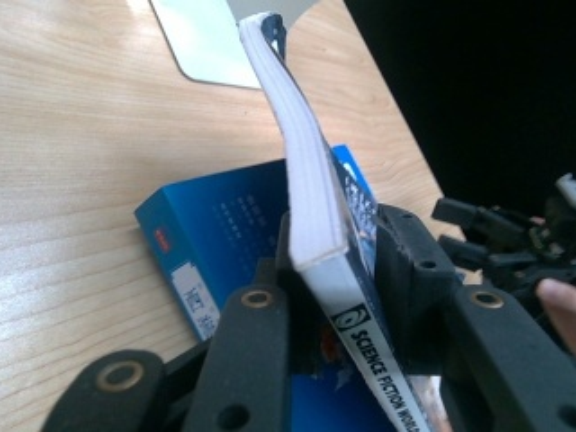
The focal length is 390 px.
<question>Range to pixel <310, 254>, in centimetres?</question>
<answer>Pixel <310, 254> sits about 6.5 cm away.</answer>
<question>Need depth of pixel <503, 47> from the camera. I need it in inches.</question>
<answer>It's roughly 36.4 in from the lens.</answer>
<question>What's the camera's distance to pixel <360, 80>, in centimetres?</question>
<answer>Pixel <360, 80> sits about 50.5 cm away.</answer>
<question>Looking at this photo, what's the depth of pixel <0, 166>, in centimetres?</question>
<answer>Its depth is about 17.5 cm.</answer>
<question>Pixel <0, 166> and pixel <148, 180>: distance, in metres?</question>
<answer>Best guess: 0.067 m.</answer>
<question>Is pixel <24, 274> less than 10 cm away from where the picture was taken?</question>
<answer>no</answer>
